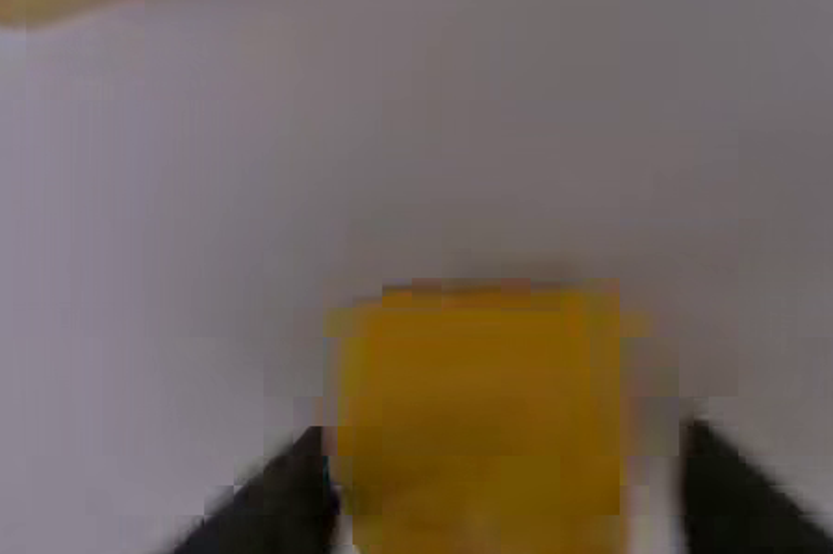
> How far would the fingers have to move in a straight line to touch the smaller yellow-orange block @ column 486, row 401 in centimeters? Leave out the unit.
2.5
